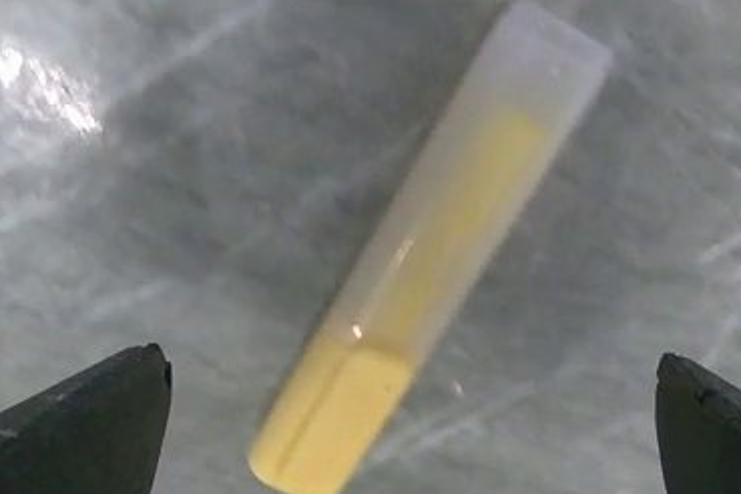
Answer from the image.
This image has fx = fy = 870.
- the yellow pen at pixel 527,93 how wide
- 2.3 centimetres
